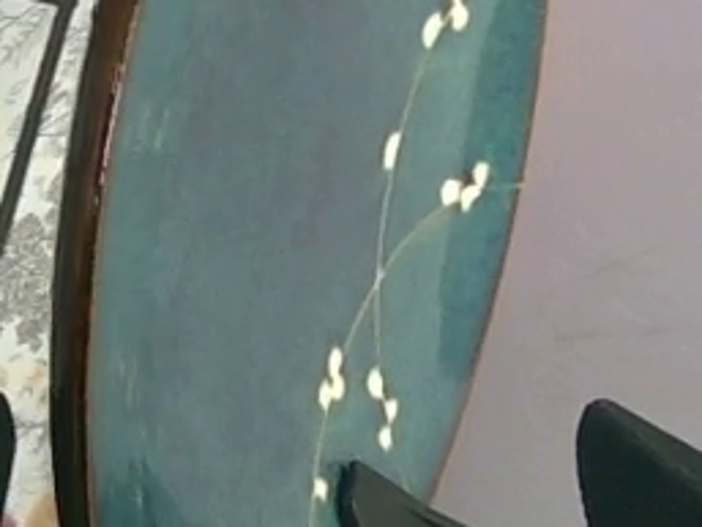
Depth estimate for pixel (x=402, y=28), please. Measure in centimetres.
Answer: Roughly 22.2 cm
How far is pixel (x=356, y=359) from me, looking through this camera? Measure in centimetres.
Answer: Roughly 24.8 cm
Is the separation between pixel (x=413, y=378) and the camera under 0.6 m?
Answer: Yes
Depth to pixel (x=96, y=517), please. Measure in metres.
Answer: Roughly 0.135 m
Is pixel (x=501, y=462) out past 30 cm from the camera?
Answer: Yes
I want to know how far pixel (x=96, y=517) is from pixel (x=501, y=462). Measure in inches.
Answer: Roughly 24.0 in
